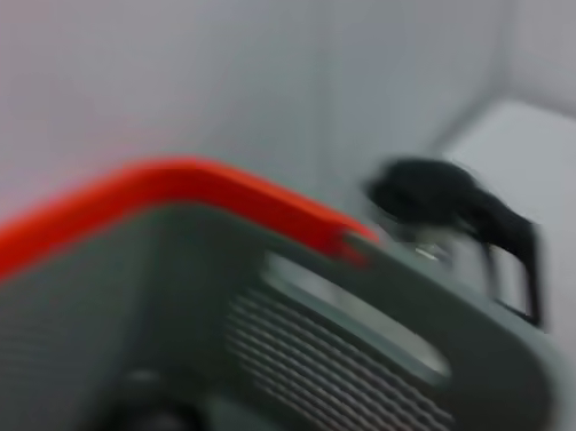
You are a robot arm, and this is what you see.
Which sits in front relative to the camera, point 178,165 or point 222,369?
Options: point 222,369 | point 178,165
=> point 178,165
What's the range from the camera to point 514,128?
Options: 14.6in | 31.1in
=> 31.1in
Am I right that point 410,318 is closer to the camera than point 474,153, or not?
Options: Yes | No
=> Yes
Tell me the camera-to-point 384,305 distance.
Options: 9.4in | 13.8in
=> 13.8in
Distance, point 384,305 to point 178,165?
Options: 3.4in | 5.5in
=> 5.5in
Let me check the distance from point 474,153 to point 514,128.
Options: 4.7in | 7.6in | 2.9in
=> 2.9in
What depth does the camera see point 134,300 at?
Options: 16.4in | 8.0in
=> 16.4in
